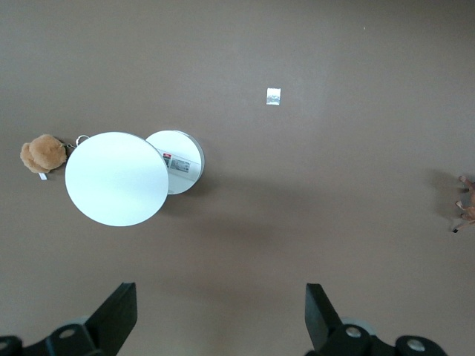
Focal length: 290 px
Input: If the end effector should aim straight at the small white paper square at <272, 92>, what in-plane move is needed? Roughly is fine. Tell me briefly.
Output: The offset is 69 mm right and 192 mm up.
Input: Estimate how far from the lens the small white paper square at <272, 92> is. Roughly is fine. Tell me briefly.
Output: I'd say 522 mm.
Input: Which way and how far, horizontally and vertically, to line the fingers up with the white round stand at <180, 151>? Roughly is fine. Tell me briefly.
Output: Shift 96 mm left and 84 mm up.
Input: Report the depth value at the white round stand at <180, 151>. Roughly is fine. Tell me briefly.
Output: Roughly 517 mm.
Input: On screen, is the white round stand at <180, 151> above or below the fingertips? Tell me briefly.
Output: In the picture, the white round stand at <180, 151> is above the fingertips.
